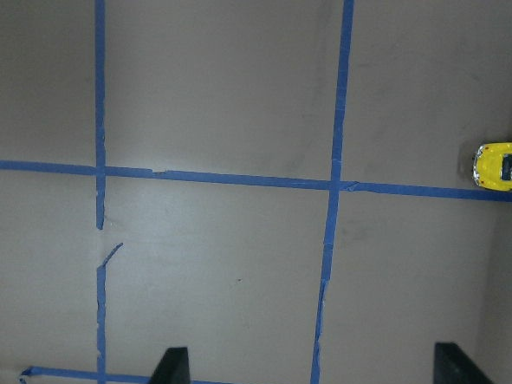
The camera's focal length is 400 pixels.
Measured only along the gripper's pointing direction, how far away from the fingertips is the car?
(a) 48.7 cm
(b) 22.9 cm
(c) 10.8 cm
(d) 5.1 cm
b
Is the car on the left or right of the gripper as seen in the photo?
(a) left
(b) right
b
